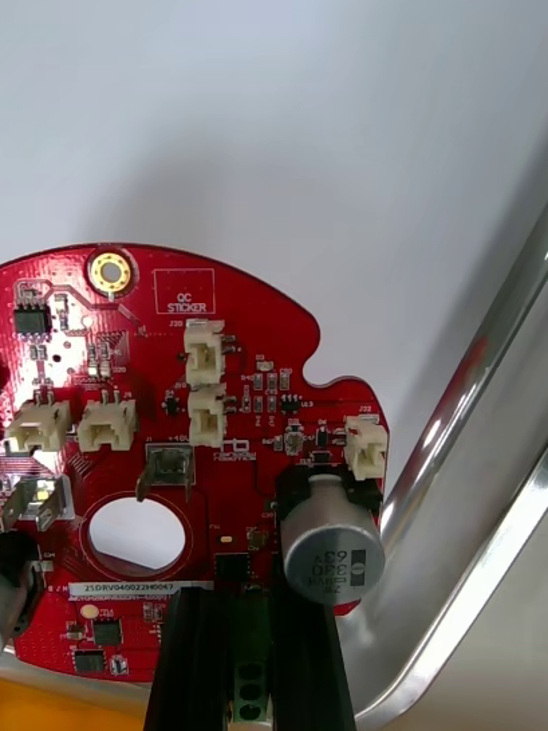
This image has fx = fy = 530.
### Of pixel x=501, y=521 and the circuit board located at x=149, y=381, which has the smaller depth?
the circuit board located at x=149, y=381

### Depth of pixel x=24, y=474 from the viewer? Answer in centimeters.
9.5 cm

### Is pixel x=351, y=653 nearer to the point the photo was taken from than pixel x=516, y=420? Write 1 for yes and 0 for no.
0

